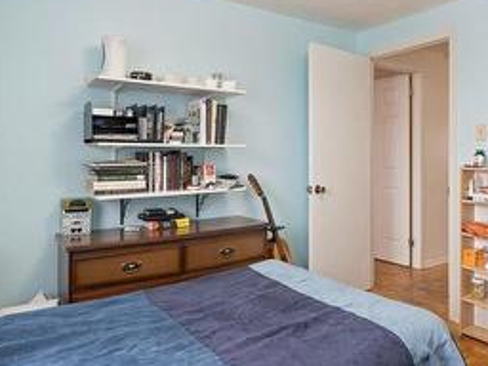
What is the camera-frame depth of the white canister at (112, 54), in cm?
241.8
